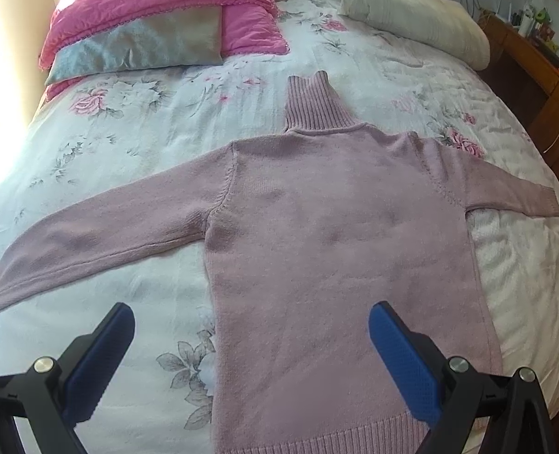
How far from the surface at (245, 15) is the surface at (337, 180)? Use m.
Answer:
~0.539 meters
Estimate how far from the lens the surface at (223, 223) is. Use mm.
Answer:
~407 millimeters
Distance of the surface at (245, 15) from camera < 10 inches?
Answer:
nope
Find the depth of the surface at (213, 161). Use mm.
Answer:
~475 millimeters
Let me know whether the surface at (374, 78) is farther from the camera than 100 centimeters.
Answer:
nope
